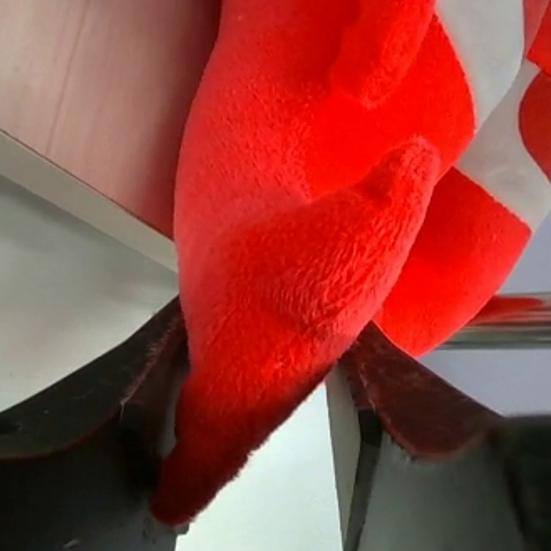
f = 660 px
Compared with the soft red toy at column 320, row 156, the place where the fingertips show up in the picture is lower.
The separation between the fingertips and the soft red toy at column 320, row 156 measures 0.043 m.
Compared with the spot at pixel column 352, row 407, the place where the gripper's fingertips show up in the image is higher.
